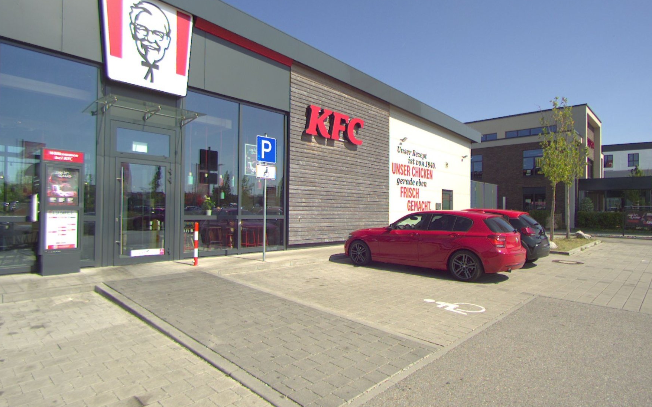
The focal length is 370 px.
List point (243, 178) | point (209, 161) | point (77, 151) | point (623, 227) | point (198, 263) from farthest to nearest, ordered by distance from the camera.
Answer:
point (243, 178) > point (623, 227) > point (209, 161) > point (198, 263) > point (77, 151)

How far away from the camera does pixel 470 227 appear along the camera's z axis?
7.62 m

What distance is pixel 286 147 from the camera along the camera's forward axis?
11208 mm

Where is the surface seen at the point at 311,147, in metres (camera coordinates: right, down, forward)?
(-0.46, -1.77, 11.94)

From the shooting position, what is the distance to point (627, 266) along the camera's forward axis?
31.8 feet

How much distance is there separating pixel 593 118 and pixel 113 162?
40.0 meters

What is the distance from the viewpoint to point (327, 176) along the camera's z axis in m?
12.4

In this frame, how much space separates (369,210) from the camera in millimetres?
14340

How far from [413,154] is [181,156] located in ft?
36.9

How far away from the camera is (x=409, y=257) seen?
329 inches

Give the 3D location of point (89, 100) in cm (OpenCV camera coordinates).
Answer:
(-487, -204, 745)

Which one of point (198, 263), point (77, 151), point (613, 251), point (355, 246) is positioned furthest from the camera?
point (613, 251)

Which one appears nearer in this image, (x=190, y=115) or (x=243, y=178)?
(x=190, y=115)

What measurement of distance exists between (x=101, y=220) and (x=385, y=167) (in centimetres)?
1040

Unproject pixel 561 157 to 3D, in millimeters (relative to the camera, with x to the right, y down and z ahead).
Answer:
(10933, -2070, 17198)

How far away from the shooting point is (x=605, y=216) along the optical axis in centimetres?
2619

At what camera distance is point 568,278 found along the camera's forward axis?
7.84 m

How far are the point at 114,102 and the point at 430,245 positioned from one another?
742 cm

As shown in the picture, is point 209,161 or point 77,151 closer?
point 77,151

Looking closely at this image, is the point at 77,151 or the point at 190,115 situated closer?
the point at 77,151

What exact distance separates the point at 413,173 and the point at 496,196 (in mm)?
11258

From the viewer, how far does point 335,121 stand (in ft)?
41.3

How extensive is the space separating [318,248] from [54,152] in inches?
271
